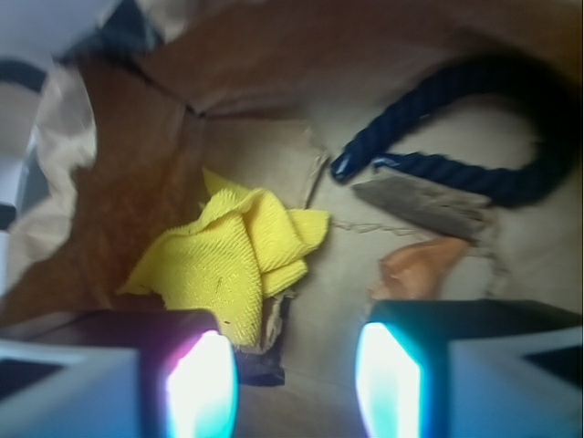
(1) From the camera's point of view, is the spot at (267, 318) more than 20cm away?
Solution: No.
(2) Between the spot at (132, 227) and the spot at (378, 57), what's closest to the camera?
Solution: spot at (378, 57)
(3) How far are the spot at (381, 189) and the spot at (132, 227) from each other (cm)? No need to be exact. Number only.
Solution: 15
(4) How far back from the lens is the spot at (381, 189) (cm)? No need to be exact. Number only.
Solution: 15
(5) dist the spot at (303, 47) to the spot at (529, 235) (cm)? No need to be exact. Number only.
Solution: 15
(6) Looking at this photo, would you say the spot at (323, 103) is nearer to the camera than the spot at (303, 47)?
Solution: No.
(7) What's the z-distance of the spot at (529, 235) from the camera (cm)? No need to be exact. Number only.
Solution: 14
